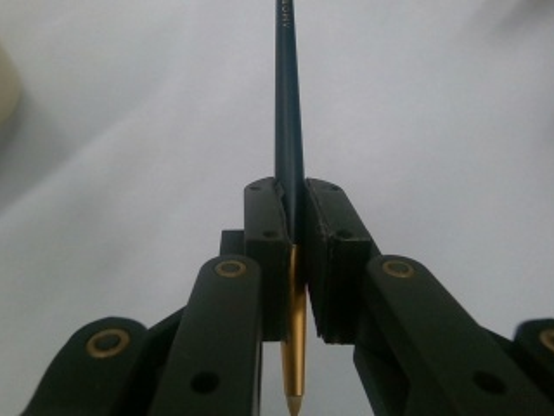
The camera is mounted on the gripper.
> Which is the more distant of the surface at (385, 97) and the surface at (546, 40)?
The surface at (546, 40).
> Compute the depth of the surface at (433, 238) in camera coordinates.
Approx. 0.204 m.
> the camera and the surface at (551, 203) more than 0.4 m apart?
Nope.
